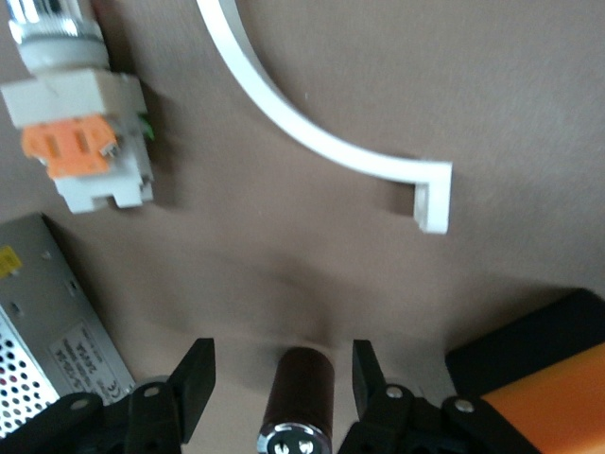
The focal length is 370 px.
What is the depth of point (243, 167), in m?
0.152
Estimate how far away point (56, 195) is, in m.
0.166
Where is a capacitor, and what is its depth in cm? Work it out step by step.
Position in the image: (301, 392)
Edge pixels: (269, 400), (333, 402)
Size in pixels = sqrt((333 - 269)**2 + (402 - 400)**2) = 64 px
True size ~ 2.6 cm
Depth = focal length * true size / size in pixels = 370 * 2.6 / 64 = 15.0 cm
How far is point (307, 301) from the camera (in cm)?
16.8
